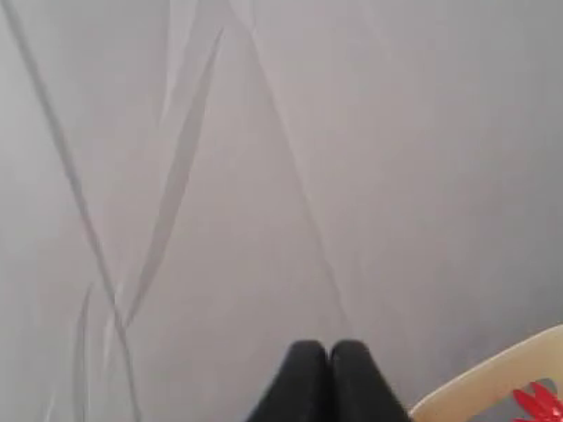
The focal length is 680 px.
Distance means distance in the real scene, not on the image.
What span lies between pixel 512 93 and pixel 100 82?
0.946 ft

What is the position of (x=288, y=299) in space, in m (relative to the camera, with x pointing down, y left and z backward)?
(0.063, -0.005, -0.485)

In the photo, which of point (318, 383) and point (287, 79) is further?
point (287, 79)

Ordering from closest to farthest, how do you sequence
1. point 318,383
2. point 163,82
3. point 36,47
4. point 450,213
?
point 318,383, point 36,47, point 163,82, point 450,213

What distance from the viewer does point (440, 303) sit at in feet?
1.719

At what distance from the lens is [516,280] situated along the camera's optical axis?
1.771 feet

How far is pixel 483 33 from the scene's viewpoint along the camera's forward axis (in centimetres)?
46.9

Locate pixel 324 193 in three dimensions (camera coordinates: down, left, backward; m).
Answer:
(-0.012, -0.029, -0.464)

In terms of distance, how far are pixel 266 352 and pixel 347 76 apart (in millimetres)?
203

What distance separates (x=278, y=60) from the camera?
423 mm

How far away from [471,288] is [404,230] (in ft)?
0.272

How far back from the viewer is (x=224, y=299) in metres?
0.469

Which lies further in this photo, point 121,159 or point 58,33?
point 121,159

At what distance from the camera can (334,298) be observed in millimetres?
496

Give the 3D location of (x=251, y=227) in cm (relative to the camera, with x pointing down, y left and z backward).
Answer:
(1.1, 2.0, -45.5)

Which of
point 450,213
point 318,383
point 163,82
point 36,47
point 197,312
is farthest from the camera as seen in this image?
point 450,213

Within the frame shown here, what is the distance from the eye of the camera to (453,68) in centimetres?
46.8

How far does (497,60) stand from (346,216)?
155mm

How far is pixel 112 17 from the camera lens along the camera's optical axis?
381mm

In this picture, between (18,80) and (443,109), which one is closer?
(18,80)

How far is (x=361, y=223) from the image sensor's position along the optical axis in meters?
0.481

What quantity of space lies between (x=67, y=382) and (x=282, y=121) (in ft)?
0.718

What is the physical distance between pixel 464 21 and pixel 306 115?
0.428 ft
